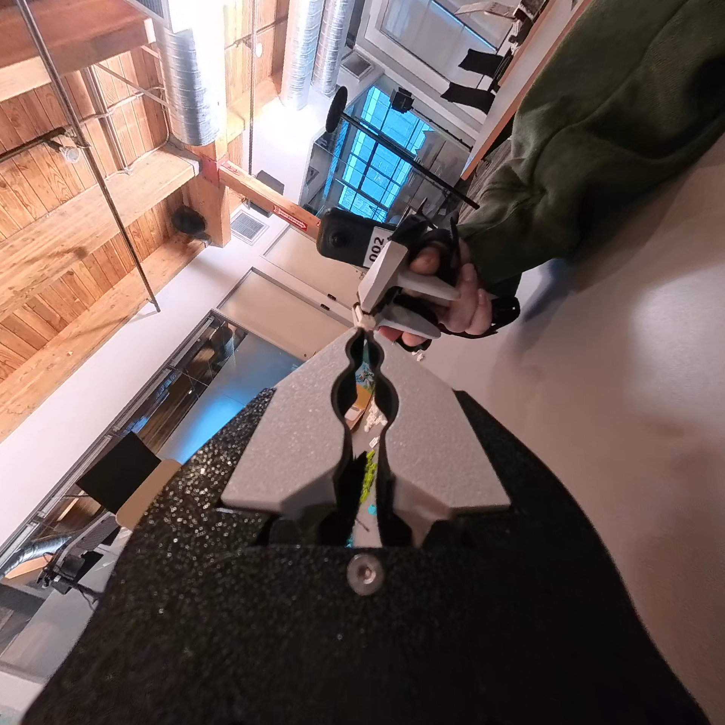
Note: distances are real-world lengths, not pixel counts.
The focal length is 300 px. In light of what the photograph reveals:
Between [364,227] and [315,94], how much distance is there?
5.87m

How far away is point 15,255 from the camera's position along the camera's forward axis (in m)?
2.44

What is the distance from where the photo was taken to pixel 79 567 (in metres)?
1.29

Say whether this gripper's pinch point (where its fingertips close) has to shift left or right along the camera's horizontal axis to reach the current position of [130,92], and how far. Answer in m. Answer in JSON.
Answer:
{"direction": "left", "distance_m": 2.090}

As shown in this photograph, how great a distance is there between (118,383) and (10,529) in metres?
1.54

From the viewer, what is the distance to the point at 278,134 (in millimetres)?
4344

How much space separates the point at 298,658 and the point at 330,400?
2.28 inches

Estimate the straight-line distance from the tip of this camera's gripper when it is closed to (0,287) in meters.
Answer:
3.58

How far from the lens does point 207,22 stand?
2.09 meters

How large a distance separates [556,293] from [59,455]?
4439 millimetres

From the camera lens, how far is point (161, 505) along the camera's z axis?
2.49 inches

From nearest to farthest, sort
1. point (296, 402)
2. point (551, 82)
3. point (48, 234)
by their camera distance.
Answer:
1. point (296, 402)
2. point (551, 82)
3. point (48, 234)

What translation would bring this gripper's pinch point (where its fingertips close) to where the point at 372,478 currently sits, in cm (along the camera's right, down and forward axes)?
(1.2, 16.0, 22.7)

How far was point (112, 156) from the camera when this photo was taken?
2914 millimetres

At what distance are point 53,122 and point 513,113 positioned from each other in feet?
10.76

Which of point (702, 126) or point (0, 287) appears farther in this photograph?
point (0, 287)

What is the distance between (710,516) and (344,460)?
0.401 feet

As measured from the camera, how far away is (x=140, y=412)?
11.738 feet

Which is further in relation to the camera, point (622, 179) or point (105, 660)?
point (622, 179)

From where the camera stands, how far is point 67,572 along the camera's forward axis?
1.28 meters

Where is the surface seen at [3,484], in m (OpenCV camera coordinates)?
(-3.398, 1.154, 2.883)

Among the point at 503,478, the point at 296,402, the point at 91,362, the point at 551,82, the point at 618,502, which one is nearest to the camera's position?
the point at 503,478

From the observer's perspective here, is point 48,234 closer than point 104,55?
No

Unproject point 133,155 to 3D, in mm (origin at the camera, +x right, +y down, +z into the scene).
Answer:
(-2332, -2112, 3102)

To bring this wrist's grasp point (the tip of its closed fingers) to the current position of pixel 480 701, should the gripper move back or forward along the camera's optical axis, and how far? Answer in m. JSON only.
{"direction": "back", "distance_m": 0.114}

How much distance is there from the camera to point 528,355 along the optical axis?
228 millimetres

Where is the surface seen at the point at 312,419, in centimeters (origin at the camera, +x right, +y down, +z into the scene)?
(-1.4, 1.6, 8.5)
